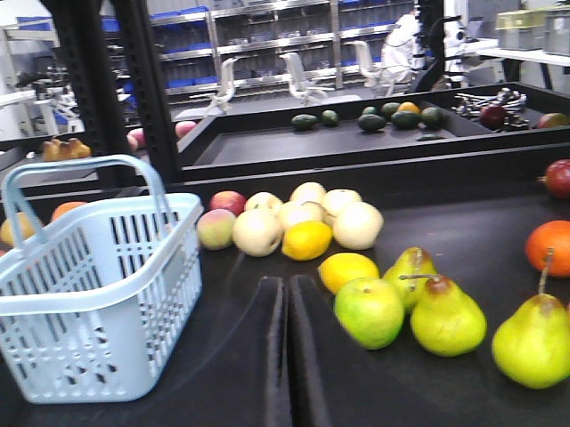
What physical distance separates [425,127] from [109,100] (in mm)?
996

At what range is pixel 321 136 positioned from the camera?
1.535 metres

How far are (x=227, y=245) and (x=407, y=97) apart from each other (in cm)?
115.3

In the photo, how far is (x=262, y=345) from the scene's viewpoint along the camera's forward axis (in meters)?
0.082

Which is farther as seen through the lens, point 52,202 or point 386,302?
point 52,202

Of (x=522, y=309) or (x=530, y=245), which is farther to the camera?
(x=530, y=245)

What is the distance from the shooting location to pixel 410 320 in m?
0.547

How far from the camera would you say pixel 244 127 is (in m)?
1.766

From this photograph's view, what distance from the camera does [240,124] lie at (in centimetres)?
176.4

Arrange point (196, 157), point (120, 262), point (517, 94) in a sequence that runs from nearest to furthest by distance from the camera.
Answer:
point (120, 262) < point (196, 157) < point (517, 94)

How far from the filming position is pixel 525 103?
60.90 inches

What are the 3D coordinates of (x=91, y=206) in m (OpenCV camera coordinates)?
(-0.286, 0.011, 0.662)

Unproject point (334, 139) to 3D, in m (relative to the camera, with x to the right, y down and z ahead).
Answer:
(0.170, -0.202, 1.473)

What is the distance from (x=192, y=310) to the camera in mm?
642

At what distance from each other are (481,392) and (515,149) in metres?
0.642

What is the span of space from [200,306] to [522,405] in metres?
0.418

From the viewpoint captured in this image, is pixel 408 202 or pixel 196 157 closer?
pixel 408 202

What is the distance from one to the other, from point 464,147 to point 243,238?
59.9 centimetres

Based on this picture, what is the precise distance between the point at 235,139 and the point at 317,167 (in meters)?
0.647

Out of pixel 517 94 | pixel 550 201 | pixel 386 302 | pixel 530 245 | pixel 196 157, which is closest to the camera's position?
pixel 386 302

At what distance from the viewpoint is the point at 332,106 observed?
171.8cm

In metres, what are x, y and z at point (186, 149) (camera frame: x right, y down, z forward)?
(-0.289, -0.151, 1.316)

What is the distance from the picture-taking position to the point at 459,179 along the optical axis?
3.114 ft
